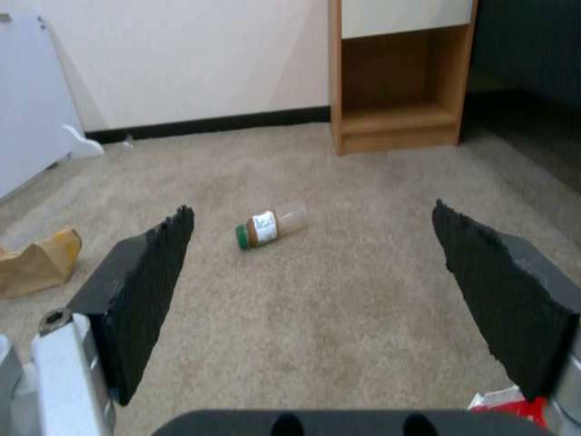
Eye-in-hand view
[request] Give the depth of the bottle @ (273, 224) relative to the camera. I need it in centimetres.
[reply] 65.4 centimetres
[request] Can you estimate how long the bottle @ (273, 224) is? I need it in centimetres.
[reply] 16.7 centimetres
